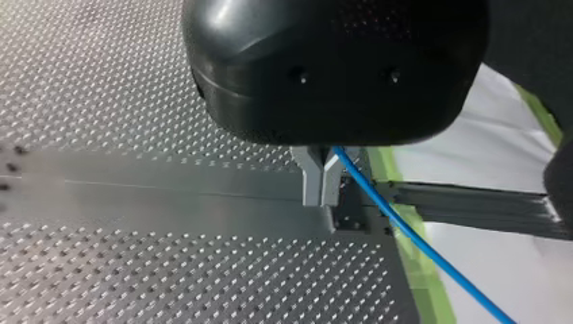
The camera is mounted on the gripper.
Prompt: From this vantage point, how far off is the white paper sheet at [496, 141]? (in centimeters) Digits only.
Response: 78.3

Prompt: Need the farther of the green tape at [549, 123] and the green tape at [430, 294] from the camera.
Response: green tape at [549, 123]

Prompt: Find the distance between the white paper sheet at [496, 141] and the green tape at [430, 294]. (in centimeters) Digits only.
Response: 38.3

